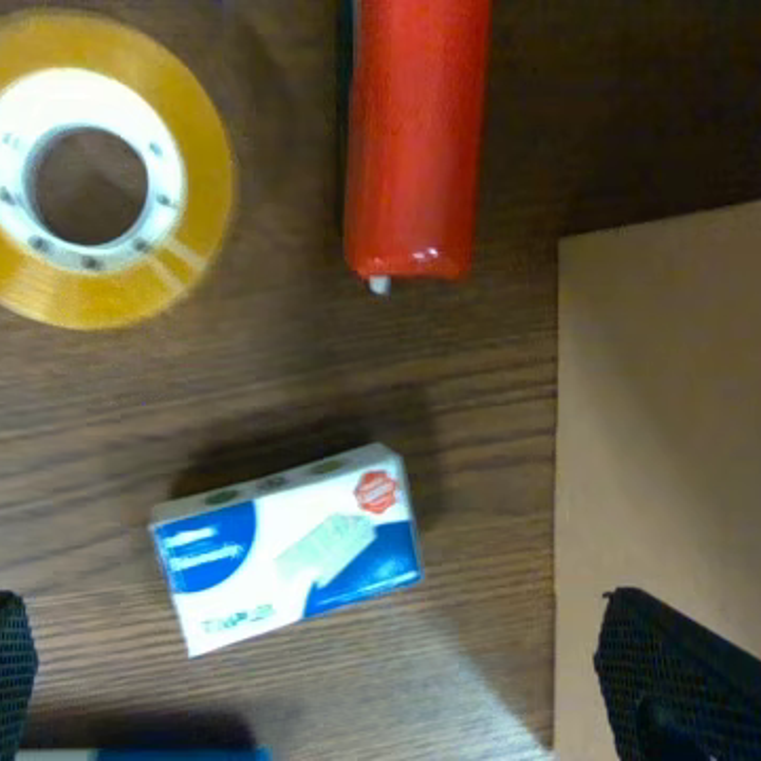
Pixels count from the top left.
<question>Suppose the image is mirrored across its horizontal midline. Is the yellow tape roll then right or left of centre?</question>
<answer>left</answer>
<question>After a horizontal flip of this frame, like a selfie preview, where would the yellow tape roll appear: left or right?</question>
<answer>right</answer>
